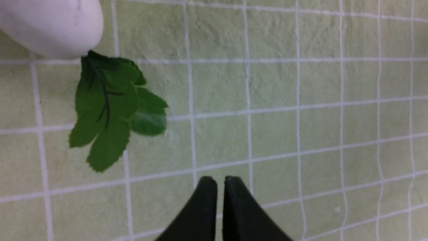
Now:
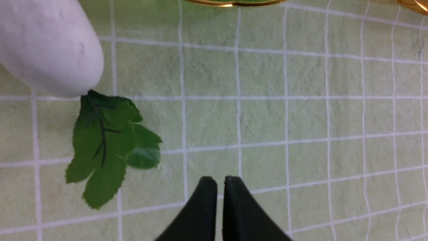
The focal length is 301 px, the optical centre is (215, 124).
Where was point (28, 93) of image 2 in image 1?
[26, 56]
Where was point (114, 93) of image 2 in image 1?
[116, 55]
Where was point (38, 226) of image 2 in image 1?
[46, 193]
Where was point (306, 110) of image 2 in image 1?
[318, 73]
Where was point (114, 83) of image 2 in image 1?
[116, 45]
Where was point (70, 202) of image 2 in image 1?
[77, 169]
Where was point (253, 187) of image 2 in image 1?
[263, 154]
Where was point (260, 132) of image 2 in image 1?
[270, 97]
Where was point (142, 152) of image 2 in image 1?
[148, 119]
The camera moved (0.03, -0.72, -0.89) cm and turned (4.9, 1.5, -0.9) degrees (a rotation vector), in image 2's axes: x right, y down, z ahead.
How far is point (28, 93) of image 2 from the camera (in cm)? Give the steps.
In image 1: (26, 56)
Lens distortion: small
Corrected for the turn = (26, 56) rotated by (-4.9, -1.5, 0.9) degrees = (19, 79)
Parallax in y = 79 - 93 = -14 px
Pixels from centre = 79 - 124 = -45 px
Depth = (focal length * move down - pixels from centre * move ahead) / parallax = (301 * (-0.72) - (-45) * (-0.89)) / (-14) = (-216.72 - 40.05) / (-14) = -256.77 / (-14) = 18.3 cm
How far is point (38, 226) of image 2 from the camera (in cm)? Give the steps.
In image 1: (46, 193)
Lens distortion: small
Corrected for the turn = (46, 193) rotated by (-4.9, -1.5, 0.9) degrees = (30, 219)
Parallax in x = 30 - 38 = -8 px, too small to triangulate
Depth by eye ≈ 18.9 cm
